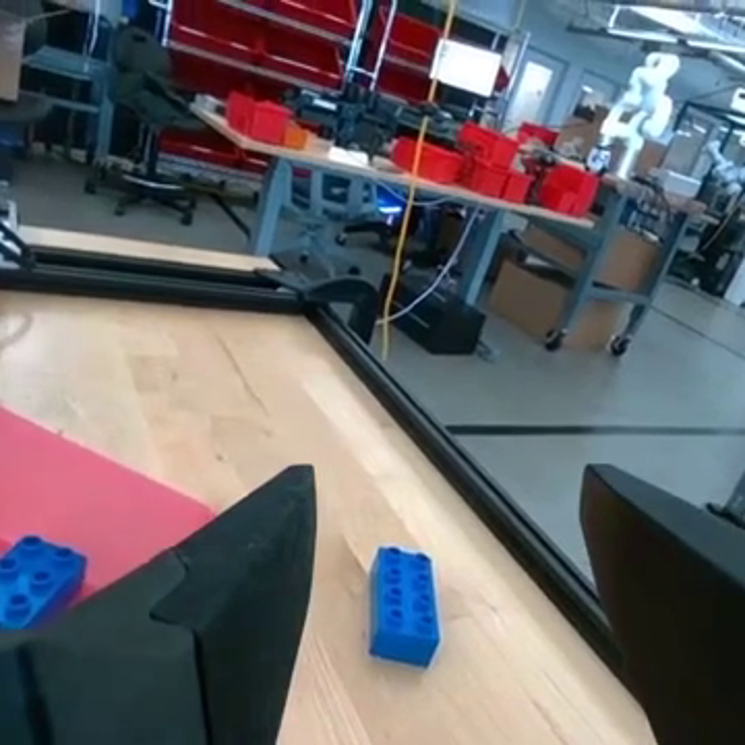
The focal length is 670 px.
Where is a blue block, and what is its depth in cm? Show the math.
Position in the image: (406, 617)
Opposite edges: (405, 553), (405, 663)
Span in the image = 663 − 553 = 110 px
True span ≈ 6.1 cm
Distance = focal length × true span ÷ span in the image = 670 × 6.1 ÷ 110 = 37.2 cm
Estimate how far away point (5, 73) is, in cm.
200.3
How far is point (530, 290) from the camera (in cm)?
386.1
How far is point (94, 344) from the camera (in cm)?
53.4
